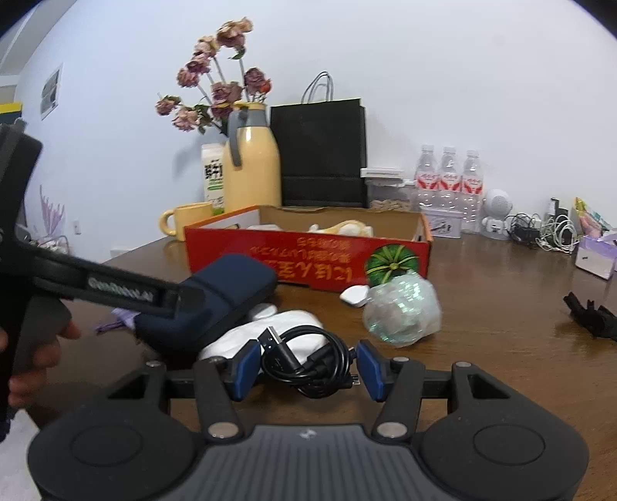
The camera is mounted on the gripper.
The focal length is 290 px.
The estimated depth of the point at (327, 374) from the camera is 5.4 in.
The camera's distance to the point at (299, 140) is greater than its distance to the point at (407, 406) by 24.0 in.
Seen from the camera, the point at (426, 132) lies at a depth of 25.9 in.
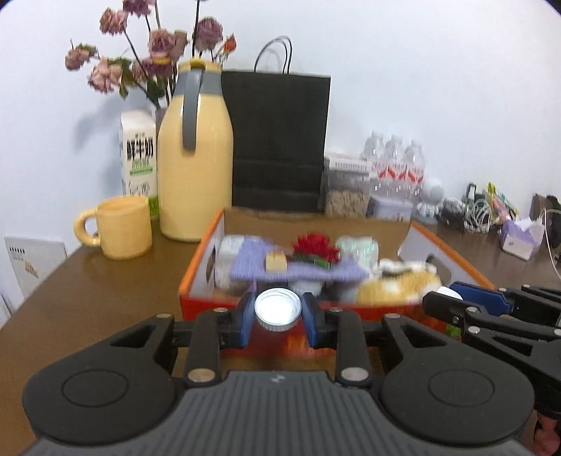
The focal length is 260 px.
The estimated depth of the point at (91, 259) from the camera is 13.5 in.
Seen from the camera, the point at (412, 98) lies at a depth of 23.6 in.
